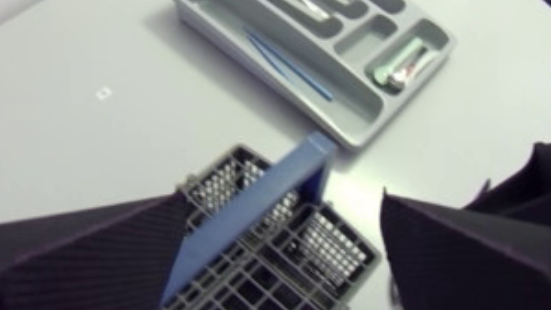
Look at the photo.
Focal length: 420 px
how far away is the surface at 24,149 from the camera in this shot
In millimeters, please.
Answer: around 445 millimeters
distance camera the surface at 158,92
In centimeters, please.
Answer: around 51.1 centimeters
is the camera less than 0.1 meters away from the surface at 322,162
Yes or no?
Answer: no
